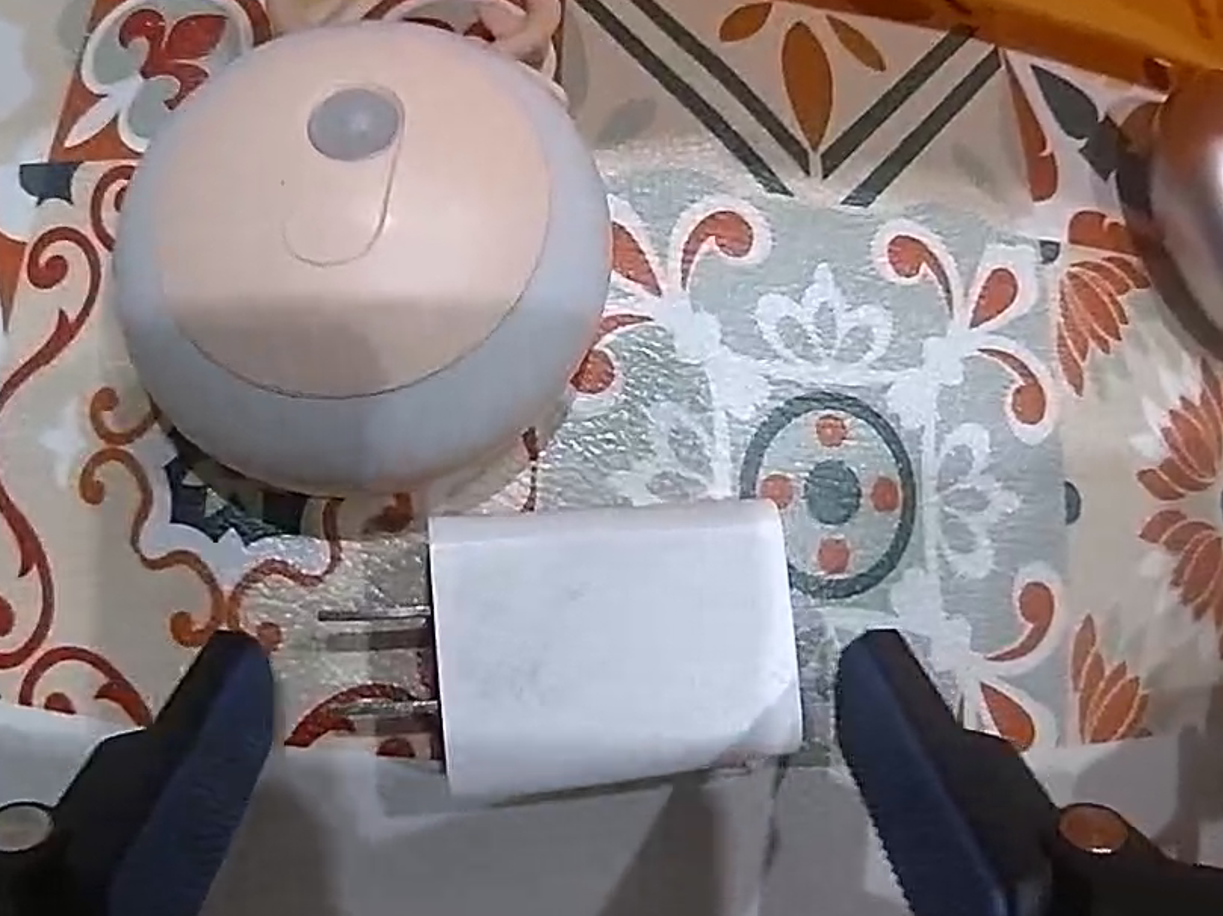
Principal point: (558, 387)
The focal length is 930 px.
Prompt: where is the white plug adapter relative to the camera? answer as x, y, z in cm, using x right, y down, z forward.
Response: 0.8, 3.1, 11.1

